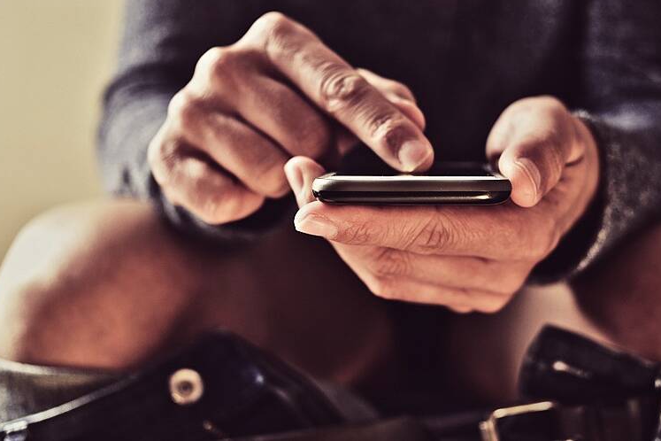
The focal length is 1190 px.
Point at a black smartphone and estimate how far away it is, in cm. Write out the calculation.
Position in the image: (416, 187)
Edge pixels: (312, 187), (511, 185)
Apparent size = sqrt((511 - 312)**2 + (187 - 185)**2) = 199 px
Physical size ~ 6.7 cm
Distance = focal length * physical size / apparent size = 1190 * 6.7 / 199 = 40.1 cm
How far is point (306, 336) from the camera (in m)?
0.599
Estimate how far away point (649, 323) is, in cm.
51.7
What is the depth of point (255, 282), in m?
0.586
